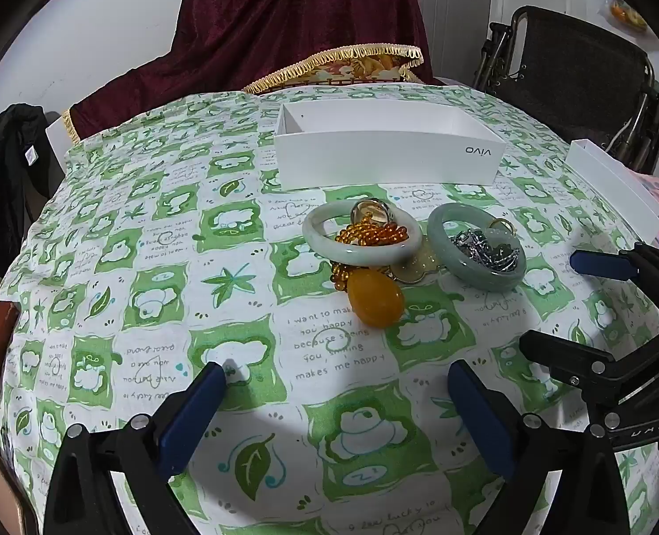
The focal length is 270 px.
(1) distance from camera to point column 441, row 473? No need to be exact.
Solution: 3 in
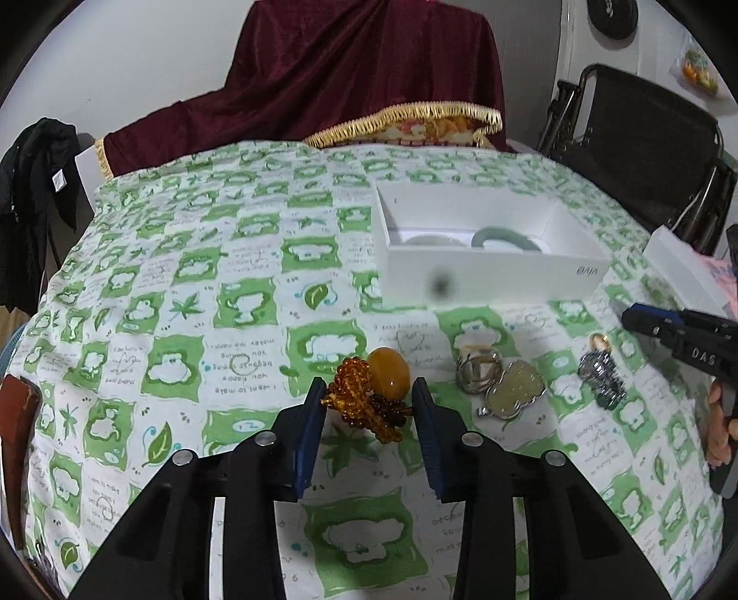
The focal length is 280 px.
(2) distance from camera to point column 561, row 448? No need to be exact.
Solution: 5 in
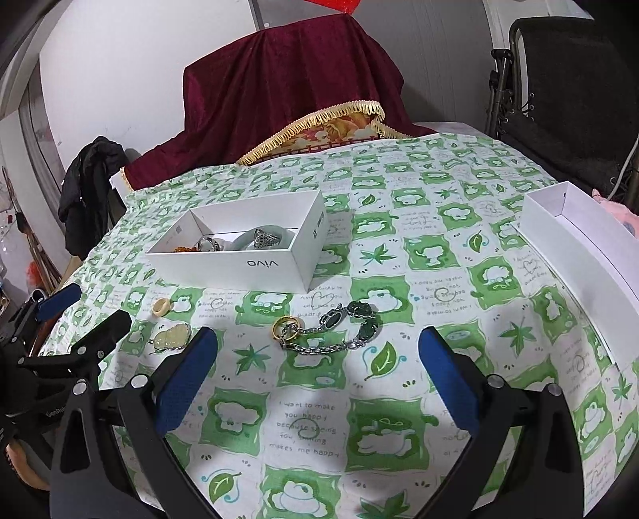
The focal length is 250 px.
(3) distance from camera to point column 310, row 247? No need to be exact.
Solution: 8 in
